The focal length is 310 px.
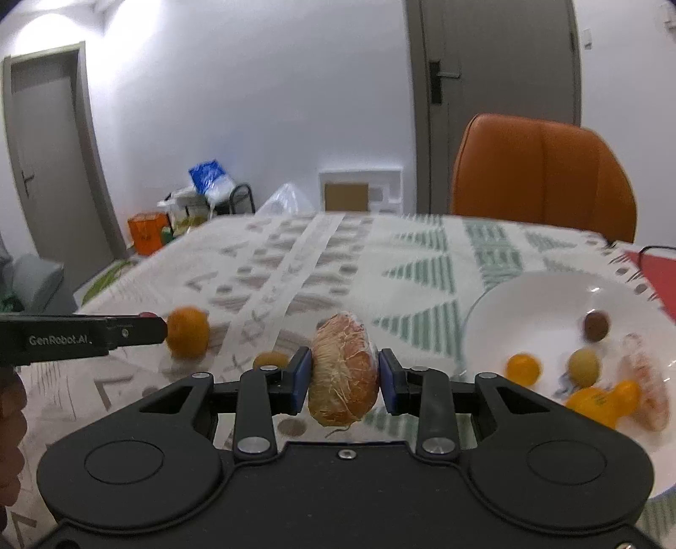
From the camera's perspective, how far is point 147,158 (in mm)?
1941

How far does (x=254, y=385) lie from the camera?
0.083 metres

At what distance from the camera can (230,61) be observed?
1450 millimetres

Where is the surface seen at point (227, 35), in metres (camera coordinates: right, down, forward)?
(-0.717, -1.454, 1.355)

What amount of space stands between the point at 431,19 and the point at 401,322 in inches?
62.85

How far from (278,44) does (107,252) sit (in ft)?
7.270

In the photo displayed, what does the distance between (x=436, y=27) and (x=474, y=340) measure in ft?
5.285

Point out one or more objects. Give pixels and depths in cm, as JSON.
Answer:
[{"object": "orange chair", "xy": [545, 169], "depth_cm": 58.8}, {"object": "peeled orange-pink segment", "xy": [343, 374], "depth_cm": 11.8}, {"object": "white bowl", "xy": [545, 296], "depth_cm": 22.4}]

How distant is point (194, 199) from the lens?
1840mm

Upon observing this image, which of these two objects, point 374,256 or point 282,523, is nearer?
point 282,523

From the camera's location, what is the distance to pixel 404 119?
4.694 ft

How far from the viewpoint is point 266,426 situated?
0.207 feet

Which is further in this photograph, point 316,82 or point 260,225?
point 316,82

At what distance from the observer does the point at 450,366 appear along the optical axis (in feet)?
0.683

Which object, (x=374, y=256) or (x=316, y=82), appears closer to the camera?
(x=374, y=256)

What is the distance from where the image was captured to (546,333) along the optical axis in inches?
8.42

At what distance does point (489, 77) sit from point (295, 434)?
1643mm

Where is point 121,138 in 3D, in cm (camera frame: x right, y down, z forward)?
(-185.2, -115.6, 190.2)
